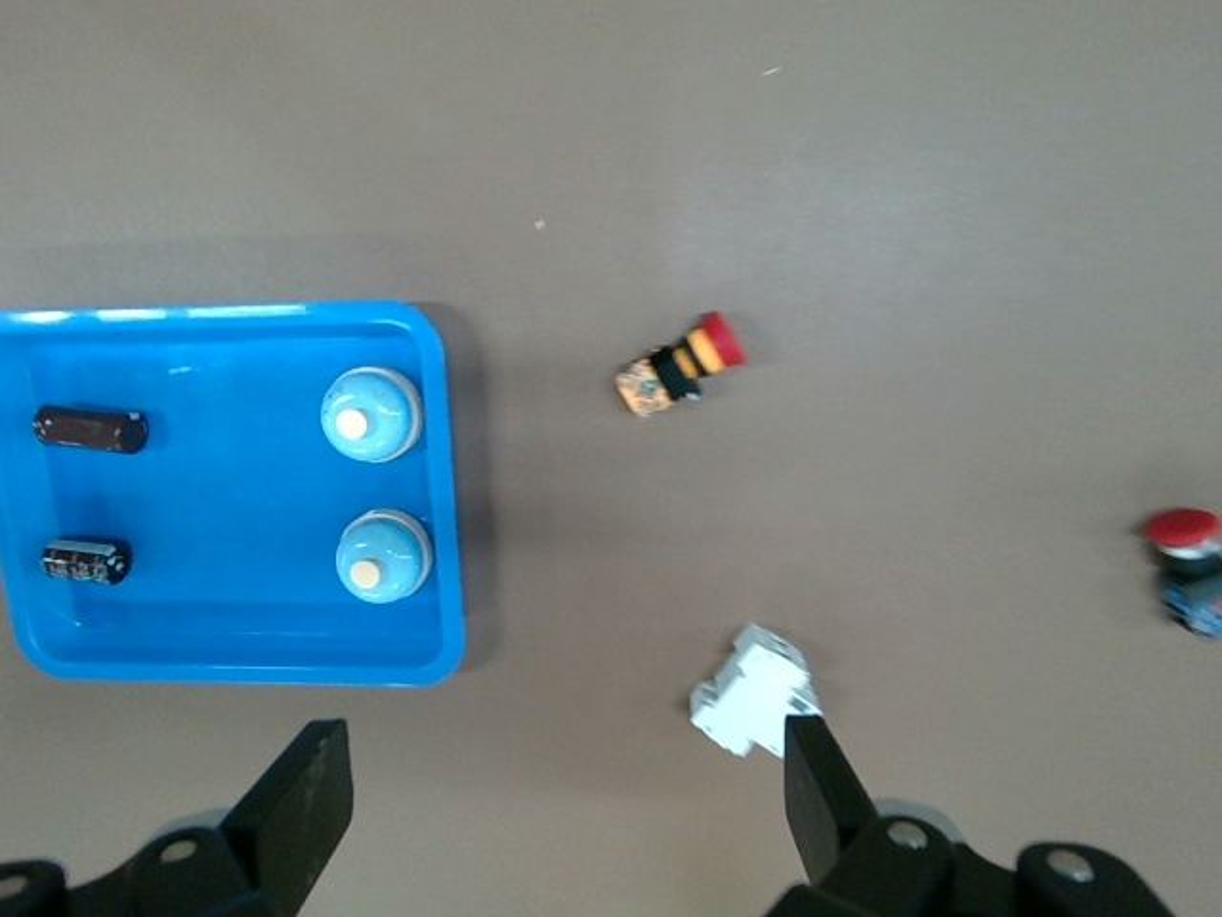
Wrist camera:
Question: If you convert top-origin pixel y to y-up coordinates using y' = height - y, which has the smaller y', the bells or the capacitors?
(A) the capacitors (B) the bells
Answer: A

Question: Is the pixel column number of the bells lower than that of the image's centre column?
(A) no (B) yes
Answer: B

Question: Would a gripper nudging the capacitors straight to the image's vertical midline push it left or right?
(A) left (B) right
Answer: B

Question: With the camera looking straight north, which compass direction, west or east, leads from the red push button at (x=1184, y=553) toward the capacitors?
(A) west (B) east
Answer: A

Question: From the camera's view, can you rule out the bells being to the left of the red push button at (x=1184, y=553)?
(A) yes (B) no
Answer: B

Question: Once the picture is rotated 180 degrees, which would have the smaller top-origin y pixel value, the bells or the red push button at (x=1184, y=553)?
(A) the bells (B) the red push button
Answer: B

